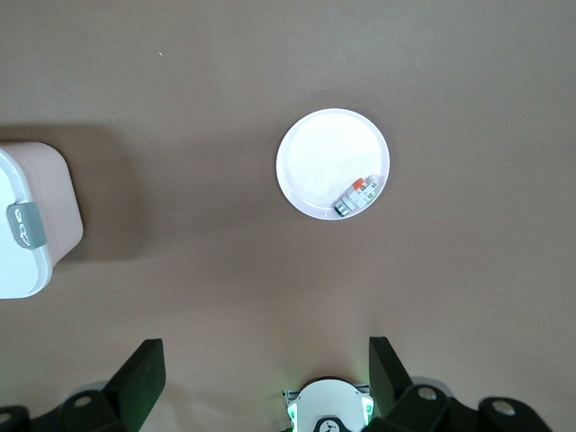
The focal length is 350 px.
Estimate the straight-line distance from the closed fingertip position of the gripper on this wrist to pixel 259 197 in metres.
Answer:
0.46

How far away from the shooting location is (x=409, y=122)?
0.56 meters

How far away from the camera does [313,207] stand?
60.6cm

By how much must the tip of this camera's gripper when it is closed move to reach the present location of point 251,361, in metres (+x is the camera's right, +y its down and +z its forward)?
(-0.071, 0.247, 0.575)

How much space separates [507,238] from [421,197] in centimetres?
17.8

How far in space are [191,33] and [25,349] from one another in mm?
744

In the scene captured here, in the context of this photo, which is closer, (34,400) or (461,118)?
(461,118)

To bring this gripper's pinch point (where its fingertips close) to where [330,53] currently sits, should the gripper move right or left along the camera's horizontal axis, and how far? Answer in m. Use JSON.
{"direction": "right", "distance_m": 0.073}

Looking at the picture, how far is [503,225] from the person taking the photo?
2.006ft

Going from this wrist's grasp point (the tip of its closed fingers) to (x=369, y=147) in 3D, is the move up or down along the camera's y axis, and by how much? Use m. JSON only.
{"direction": "up", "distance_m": 0.175}

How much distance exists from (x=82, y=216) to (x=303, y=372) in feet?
1.77

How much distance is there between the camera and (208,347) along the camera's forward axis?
731mm

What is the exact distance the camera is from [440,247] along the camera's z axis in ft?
2.07

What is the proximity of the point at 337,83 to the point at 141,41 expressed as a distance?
30.8 centimetres

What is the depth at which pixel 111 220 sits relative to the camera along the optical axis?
2.088ft

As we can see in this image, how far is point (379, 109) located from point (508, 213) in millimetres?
297

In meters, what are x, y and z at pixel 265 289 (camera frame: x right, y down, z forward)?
(-0.046, 0.139, 0.675)

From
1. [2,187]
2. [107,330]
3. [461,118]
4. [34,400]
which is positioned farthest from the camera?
[34,400]

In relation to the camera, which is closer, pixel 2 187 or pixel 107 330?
pixel 2 187

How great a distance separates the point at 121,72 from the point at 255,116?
22.2 centimetres

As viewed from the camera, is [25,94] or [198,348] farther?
[198,348]

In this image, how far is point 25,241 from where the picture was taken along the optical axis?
0.47 meters

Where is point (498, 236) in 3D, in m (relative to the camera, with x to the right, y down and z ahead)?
(0.373, 0.034, 0.619)

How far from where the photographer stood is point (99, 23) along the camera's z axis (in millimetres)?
523

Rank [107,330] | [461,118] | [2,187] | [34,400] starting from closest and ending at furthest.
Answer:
1. [2,187]
2. [461,118]
3. [107,330]
4. [34,400]

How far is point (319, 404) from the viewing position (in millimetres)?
697

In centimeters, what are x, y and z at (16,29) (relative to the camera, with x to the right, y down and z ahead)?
(-41.8, -28.8, 53.0)
